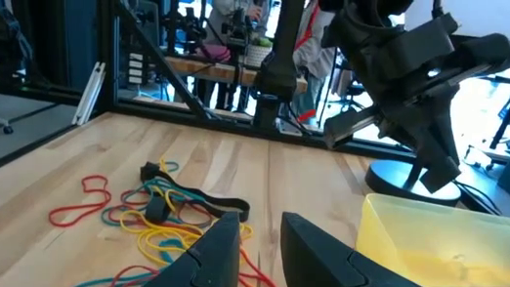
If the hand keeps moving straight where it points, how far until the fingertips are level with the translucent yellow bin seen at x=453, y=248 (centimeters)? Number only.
24.5

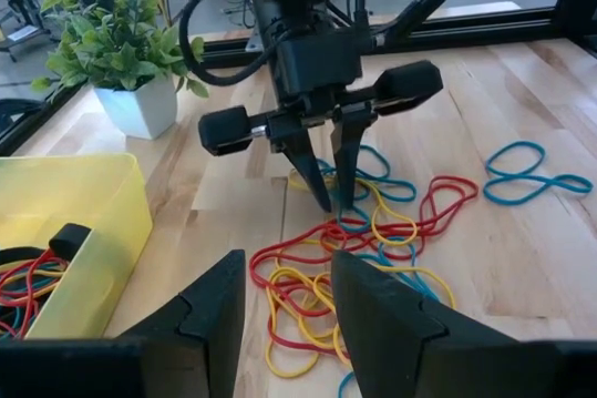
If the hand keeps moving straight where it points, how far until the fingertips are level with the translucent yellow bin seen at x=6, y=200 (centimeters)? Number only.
22.9

